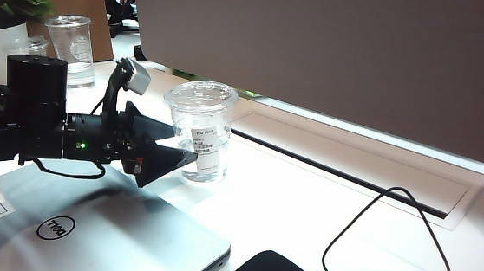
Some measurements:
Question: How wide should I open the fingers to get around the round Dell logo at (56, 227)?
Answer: 3.9 centimeters

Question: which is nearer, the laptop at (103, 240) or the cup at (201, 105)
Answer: the laptop

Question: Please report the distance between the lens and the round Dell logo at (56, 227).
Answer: 43.4 centimeters

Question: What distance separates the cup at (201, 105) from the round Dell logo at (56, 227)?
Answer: 21.6 centimeters

